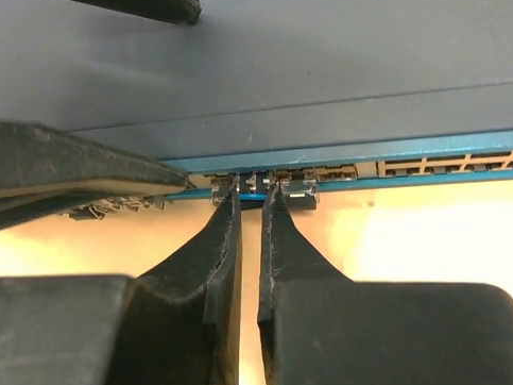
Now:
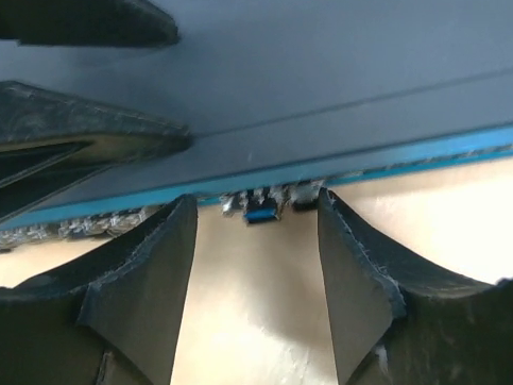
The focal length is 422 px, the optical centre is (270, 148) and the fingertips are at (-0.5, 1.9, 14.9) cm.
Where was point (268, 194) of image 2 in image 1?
[260, 181]
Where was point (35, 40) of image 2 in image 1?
out of view
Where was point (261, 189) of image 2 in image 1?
[256, 175]
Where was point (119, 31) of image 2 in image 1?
[145, 1]
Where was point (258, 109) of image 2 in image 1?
[264, 96]
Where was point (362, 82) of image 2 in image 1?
[368, 80]
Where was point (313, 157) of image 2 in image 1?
[312, 145]
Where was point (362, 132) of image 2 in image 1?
[365, 128]
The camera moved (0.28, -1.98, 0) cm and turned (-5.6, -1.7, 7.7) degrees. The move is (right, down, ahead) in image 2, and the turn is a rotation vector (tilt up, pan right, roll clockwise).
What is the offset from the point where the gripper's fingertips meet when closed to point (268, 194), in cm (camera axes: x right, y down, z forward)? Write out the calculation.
In image 1: (260, 181)
Lens distortion: small
Without the rotation = (260, 181) rotated by (5.6, 1.7, -7.7) degrees = (274, 140)
Parallax in y = 140 − 194 = -54 px
Pixels from centre = 140 − 148 = -8 px
Depth = (focal length × move down − pixels from centre × move ahead) ÷ parallax = (422 × (-1.98) − (-8) × 0) ÷ (-54) = (-835.56 − 0) ÷ (-54) = -835.56 ÷ (-54) = 15.5 cm
Right of the camera = (x − centre x) × depth ÷ focal length = (268 − 270) × 15.5 ÷ 422 = -0.1 cm
Down from the camera = (y − centre y) × depth ÷ focal length = (194 − 148) × 15.5 ÷ 422 = 1.7 cm
Offset = (right, down, depth) − fingertips = (-0.1, 1.7, 15.5) − (-0.5, 1.9, 14.9) = (0.4, -0.2, 0.6) cm
Between the fingers? maybe
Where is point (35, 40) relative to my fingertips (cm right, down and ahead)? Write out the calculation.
In image 1: out of view, so can't triangulate
Depth ≈ 14.8 cm
Right of the camera ≈ -8.4 cm
Down from the camera ≈ -3.8 cm
Offset = (right, down, depth) − fingertips = (-8.4, -3.8, 14.8) − (-0.5, 1.9, 14.9) = (-7.9, -5.7, -0.1) cm
Between the fingers? no
